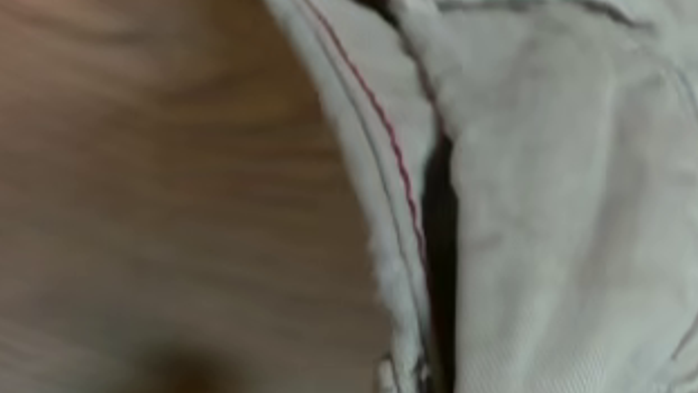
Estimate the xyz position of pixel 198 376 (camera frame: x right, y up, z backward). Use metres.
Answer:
(-0.058, -0.071, -0.300)

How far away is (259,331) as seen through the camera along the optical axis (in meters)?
0.303

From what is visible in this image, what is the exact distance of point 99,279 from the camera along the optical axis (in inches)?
11.54

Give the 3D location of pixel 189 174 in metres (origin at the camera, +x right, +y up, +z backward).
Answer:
(-0.060, 0.009, -0.296)

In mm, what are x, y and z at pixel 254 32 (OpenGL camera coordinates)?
(-35, 64, -297)

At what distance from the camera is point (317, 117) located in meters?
0.302

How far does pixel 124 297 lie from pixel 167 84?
8.3 centimetres

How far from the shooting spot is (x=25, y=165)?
287mm

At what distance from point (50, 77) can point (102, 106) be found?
20mm

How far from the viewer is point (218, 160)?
29.7 centimetres

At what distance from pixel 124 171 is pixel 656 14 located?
23.3cm

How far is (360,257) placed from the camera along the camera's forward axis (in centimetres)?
30.7

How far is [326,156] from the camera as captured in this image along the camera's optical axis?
0.303m

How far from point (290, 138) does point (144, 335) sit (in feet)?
0.312

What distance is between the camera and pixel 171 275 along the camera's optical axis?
29.7cm

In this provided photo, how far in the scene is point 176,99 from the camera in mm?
294
